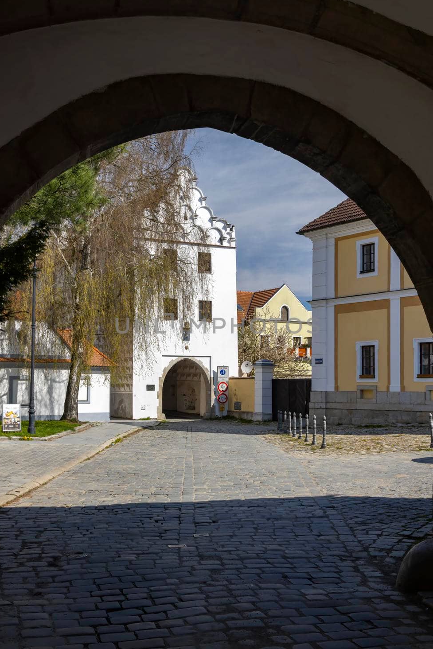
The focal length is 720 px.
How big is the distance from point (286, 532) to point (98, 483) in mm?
4948

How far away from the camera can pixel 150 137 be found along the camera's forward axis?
27.6 metres

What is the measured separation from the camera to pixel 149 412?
35.5 metres

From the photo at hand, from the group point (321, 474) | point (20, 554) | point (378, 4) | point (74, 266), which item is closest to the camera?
point (378, 4)

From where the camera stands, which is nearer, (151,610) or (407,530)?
(151,610)

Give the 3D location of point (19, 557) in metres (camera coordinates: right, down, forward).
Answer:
(-1.82, 2.15, 6.67)

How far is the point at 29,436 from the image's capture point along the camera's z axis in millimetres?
21420

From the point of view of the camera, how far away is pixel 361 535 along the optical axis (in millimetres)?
7529

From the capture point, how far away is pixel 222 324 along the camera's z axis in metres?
37.6

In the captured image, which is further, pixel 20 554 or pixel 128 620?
pixel 20 554

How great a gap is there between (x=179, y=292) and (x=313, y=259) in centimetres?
582

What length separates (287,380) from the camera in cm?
3165

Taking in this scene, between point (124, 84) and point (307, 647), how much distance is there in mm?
3845

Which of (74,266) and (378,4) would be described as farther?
(74,266)

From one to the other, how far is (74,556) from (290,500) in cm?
400

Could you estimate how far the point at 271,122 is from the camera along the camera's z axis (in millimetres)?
5319

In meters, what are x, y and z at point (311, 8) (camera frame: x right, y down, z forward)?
(0.61, -2.03, 4.63)

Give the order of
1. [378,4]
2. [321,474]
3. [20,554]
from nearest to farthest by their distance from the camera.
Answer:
[378,4]
[20,554]
[321,474]

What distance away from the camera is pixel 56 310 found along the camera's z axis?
2693 cm

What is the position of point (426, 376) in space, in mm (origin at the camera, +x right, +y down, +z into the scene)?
(7502, 1855, 25872)

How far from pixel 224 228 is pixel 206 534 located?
30946mm

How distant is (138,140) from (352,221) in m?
8.85

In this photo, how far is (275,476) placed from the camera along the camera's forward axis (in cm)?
1252
